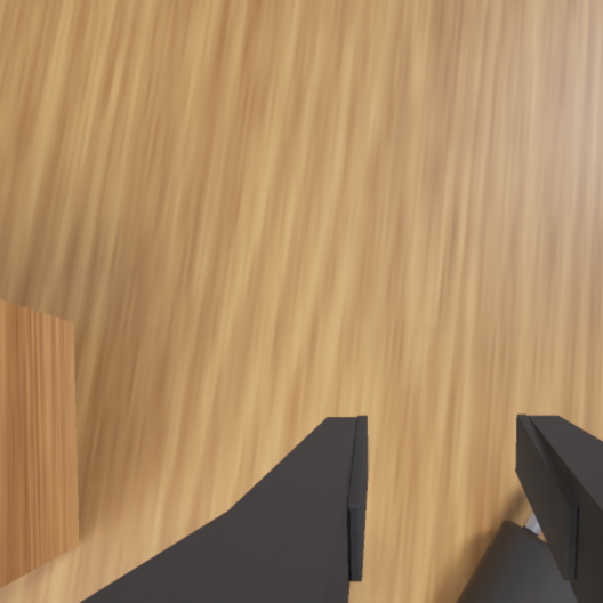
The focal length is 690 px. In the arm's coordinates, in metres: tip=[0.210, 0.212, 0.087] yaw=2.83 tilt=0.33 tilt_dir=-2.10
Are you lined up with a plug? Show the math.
Plug: at (517, 569)
Going straight down, the gripper lands at: (413, 433)
Gap right in the image: about 0.021 m
Gap up in the image: about -0.028 m
Image right, in the arm's axes = (cos(yaw), sin(yaw)) = (cos(2.83), sin(2.83)) = (-0.952, 0.307)
Image up, in the arm's axes = (-sin(yaw), cos(yaw)) = (-0.307, -0.952)
Move = gap right * image right + gap up * image up = 0.021 * (-0.952, 0.307) + (-0.028) * (-0.307, -0.952) = (-0.011, 0.033) m
Target = tip + move = (0.210, 0.212) + (-0.011, 0.033) = (0.199, 0.245) m
Distance to move = sqrt((-0.011)^2 + 0.033^2) = 0.035 m
Lined up (within 0.02 m)? 0.035 >= 0.02, so no
